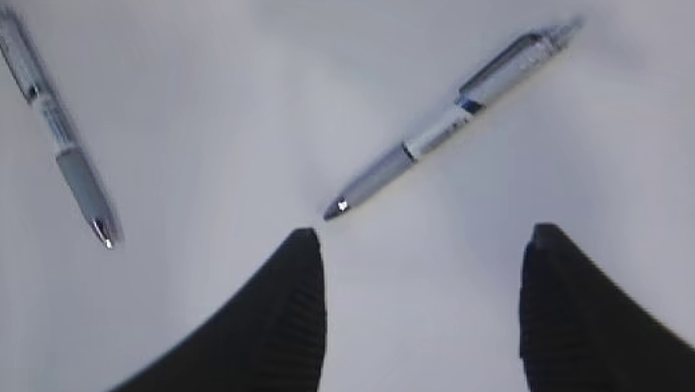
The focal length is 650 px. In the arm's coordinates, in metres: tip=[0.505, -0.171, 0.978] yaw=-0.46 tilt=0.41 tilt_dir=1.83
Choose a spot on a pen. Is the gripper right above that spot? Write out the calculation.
Pen: at (531, 51)
Spot straight below the gripper: (524, 114)
Error right in the image ≈ 0.004 m
Error up in the image ≈ 0.029 m
Image right, in the arm's axes = (cos(yaw), sin(yaw)) = (cos(-0.46), sin(-0.46)) = (0.896, -0.444)
Image up, in the arm's axes = (-sin(yaw), cos(yaw)) = (0.444, 0.896)
Move = error right * image right + error up * image up = 0.004 * (0.896, -0.444) + 0.029 * (0.444, 0.896) = (0.016, 0.024) m
Goal = tip + move = (0.505, -0.171) + (0.016, 0.024) = (0.521, -0.147) m
Length of the move = sqrt(0.016^2 + 0.024^2) = 0.029 m
Lined up (within 0.02 m)? 0.029 >= 0.02, so no
